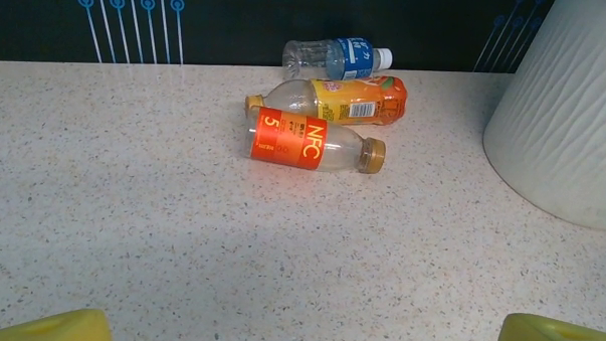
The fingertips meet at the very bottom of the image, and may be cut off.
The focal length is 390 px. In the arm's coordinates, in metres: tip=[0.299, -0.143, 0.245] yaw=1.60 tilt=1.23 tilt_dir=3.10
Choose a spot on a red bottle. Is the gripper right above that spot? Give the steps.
Red bottle: at (313, 142)
Going straight down, the gripper lands: below the picture
Gap right in the picture: about 0.040 m
Gap up in the picture: about 0.284 m
Picture right, in the arm's axes = (cos(yaw), sin(yaw)) = (cos(1.60), sin(1.60)) = (-0.029, 1.000)
Picture up, in the arm's axes = (-sin(yaw), cos(yaw)) = (-1.000, -0.029)
Move = gap right * picture right + gap up * picture up = 0.040 * (-0.029, 1.000) + 0.284 * (-1.000, -0.029) = (-0.285, 0.032) m
Target = tip + move = (0.299, -0.143) + (-0.285, 0.032) = (0.014, -0.111) m
Length of the move = sqrt((-0.285)^2 + 0.032^2) = 0.287 m
Lined up (within 0.02 m)? 0.287 >= 0.02, so no
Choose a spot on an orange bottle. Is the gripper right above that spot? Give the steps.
Orange bottle: at (343, 99)
Going straight down, the gripper lands: below the picture
Gap right in the picture: about 0.079 m
Gap up in the picture: about 0.367 m
Picture right, in the arm's axes = (cos(yaw), sin(yaw)) = (cos(1.60), sin(1.60)) = (-0.029, 1.000)
Picture up, in the arm's axes = (-sin(yaw), cos(yaw)) = (-1.000, -0.029)
Move = gap right * picture right + gap up * picture up = 0.079 * (-0.029, 1.000) + 0.367 * (-1.000, -0.029) = (-0.369, 0.068) m
Target = tip + move = (0.299, -0.143) + (-0.369, 0.068) = (-0.070, -0.075) m
Length of the move = sqrt((-0.369)^2 + 0.068^2) = 0.375 m
Lined up (within 0.02 m)? 0.375 >= 0.02, so no
